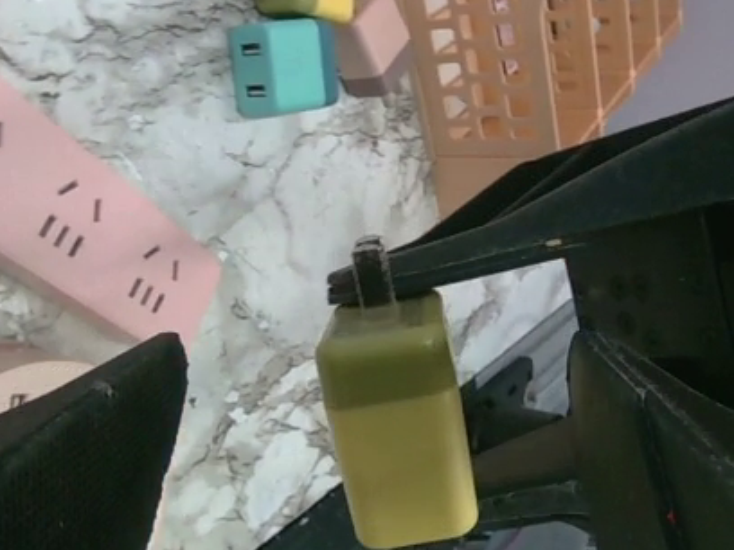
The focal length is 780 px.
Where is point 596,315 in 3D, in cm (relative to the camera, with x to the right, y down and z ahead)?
(6.5, 1.1, 21.7)

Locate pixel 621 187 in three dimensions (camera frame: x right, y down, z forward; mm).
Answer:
(55, -19, 164)

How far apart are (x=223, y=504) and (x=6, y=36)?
22.4 cm

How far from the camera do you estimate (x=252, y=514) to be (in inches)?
15.40

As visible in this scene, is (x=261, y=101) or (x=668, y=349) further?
(x=261, y=101)

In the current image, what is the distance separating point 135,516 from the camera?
123 mm

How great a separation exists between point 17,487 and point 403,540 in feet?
0.309

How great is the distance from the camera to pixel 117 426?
0.115 m

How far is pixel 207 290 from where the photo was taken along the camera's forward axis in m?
0.314

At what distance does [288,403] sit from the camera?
40.7 centimetres

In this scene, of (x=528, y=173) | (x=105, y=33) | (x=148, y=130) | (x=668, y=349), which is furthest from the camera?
(x=148, y=130)

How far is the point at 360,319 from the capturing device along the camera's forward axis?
168 millimetres

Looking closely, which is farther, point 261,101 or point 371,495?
point 261,101

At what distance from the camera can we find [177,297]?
0.301m

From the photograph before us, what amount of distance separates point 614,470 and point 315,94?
273 mm

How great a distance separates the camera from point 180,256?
0.301 metres

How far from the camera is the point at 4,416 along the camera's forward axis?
103 mm

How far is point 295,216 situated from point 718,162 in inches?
10.45

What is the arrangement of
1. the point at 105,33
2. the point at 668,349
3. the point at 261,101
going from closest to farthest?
1. the point at 668,349
2. the point at 105,33
3. the point at 261,101

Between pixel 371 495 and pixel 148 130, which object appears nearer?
pixel 371 495

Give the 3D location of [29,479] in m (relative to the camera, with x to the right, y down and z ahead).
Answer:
(-0.037, 0.022, 0.088)

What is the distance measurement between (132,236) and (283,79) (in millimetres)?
106

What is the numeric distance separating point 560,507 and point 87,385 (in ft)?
0.358
